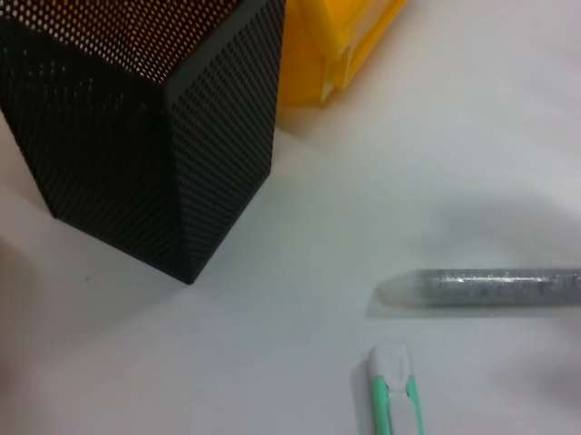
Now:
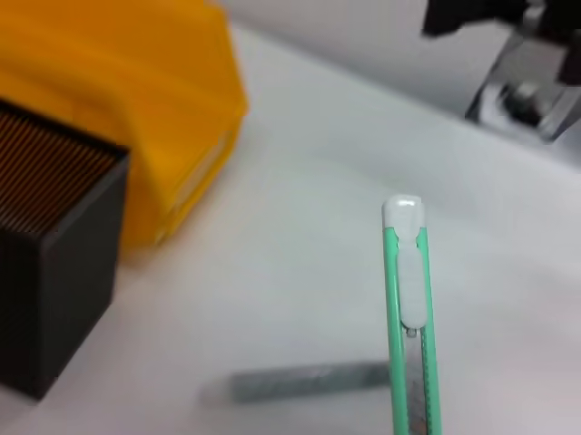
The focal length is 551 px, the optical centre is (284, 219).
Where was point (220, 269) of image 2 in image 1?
[401, 137]
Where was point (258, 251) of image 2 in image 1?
[452, 114]
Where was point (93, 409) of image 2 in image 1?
[249, 299]
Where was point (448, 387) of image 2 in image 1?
out of view
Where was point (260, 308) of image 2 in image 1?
[454, 189]
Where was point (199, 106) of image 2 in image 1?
out of view
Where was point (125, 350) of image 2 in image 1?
[285, 232]
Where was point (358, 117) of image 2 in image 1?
out of view
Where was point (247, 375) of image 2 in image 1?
[438, 276]
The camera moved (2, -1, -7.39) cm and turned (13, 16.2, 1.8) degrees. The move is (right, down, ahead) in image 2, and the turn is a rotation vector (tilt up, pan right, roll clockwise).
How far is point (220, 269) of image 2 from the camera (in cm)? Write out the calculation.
Match in image 1: (401, 137)
Lens distortion: small
Without the rotation = (401, 137) rotated by (-13, -16.2, -1.8) degrees = (242, 263)
Disparity in x = 242 - 220 = 22 px
Pixels from centre = 242 - 284 = -42 px
Depth = (focal length · move right - pixels from centre · move ahead) / disparity = (551 · 2 - (-42) · (-7.39)) / 22 = (1102 - 310.38) / 22 = 791.62 / 22 = 36.0 cm
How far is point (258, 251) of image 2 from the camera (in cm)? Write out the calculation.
Match in image 1: (452, 114)
Lens distortion: small
Without the rotation = (452, 114) rotated by (-13, -16.2, -1.8) degrees = (288, 240)
Disparity in x = 288 - 258 = 30 px
Pixels from centre = 288 - 284 = 4 px
Depth = (focal length · move right - pixels from centre · move ahead) / disparity = (551 · 2 - 4 · (-7.39)) / 30 = (1102 - (-29.56)) / 30 = 1131.56 / 30 = 37.7 cm
